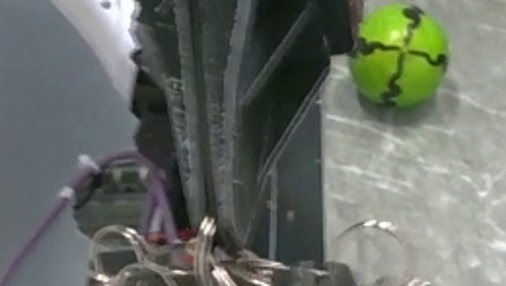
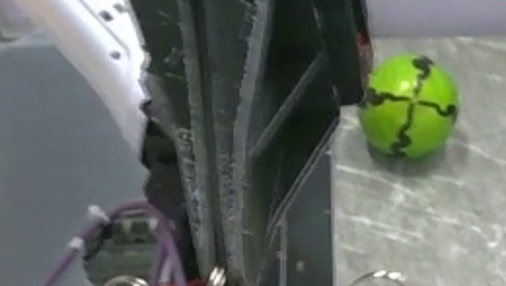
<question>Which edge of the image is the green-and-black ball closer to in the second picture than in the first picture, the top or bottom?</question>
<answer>Bottom</answer>
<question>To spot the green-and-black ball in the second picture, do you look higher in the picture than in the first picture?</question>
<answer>No</answer>
